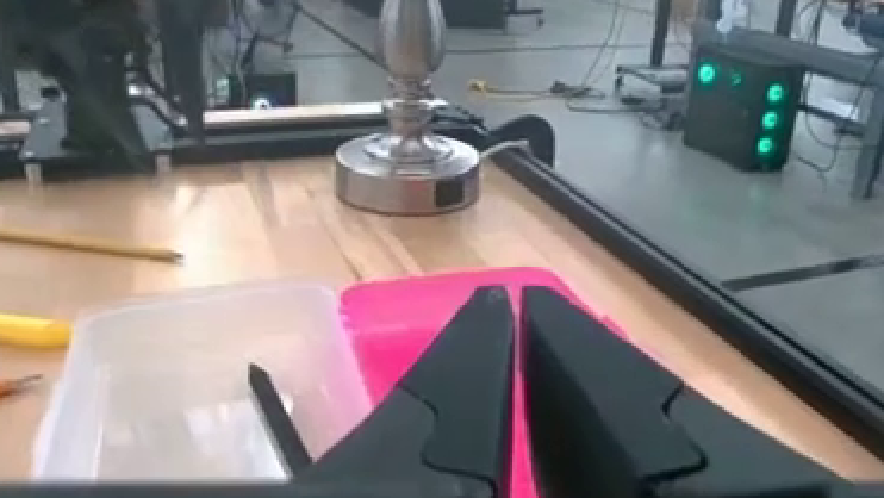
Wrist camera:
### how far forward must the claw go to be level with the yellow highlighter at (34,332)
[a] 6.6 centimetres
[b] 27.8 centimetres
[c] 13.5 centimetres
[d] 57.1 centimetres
[b]

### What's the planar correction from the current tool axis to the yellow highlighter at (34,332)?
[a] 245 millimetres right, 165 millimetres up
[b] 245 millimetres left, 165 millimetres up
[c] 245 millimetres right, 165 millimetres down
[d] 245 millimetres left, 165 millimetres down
[d]

